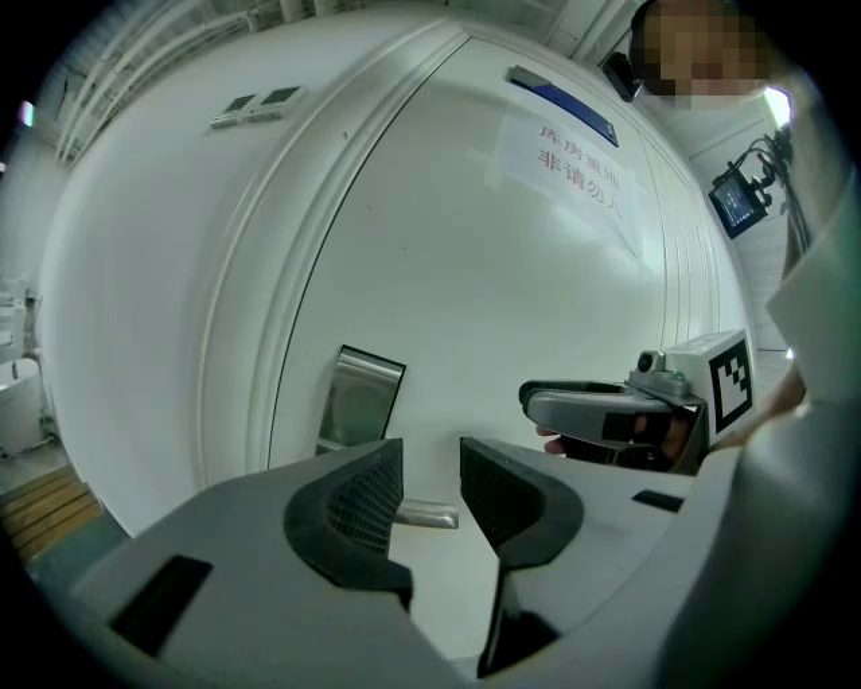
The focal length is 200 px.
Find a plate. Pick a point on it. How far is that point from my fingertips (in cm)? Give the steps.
Where the fingertips would meet: at (444, 438), depth ≈ 11.0 cm
Plate: at (359, 400), depth ≈ 20.1 cm
Forward = object depth - fingertip depth = 20.1 - 11.0 = 9.1 cm
Right of the fingertips ≈ -8.1 cm
Down from the fingertips ≈ 0.4 cm
Total distance = √(forward² + right² + down²) = √(9.1² + (-8.1)² + 0.4²) = 12.2 cm
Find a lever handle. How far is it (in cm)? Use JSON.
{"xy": [428, 514], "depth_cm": 15.9}
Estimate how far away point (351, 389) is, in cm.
19.9
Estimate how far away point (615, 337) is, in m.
0.241
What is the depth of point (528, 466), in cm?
6.2
